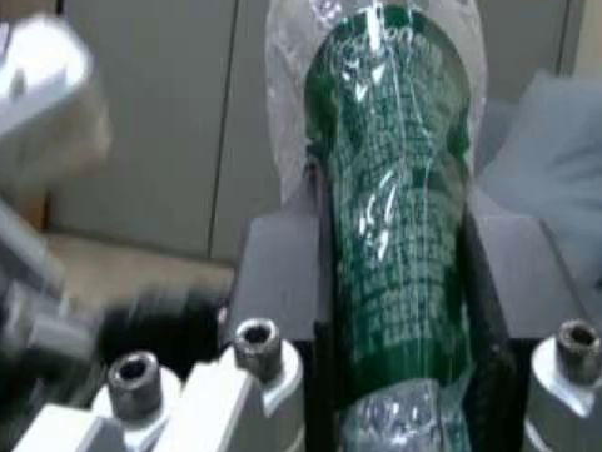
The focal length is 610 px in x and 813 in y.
The camera sees the bottle at (383, 153) at a depth of 0.11m.
Relative to the point at (582, 251), the point at (182, 14) is further back by 0.65m.
From the point at (125, 269) to the point at (182, 14) it is 0.60m.
The range from the camera to the point at (108, 213) is 1.94m.
In this image, the depth of the point at (260, 154) is roughly 1.94m.
The depth at the point at (125, 269) is 1.87m.
Measured from the camera, the point at (439, 208) is 0.11m away.
The point at (182, 134) has a depth from the camera of 1.90m.
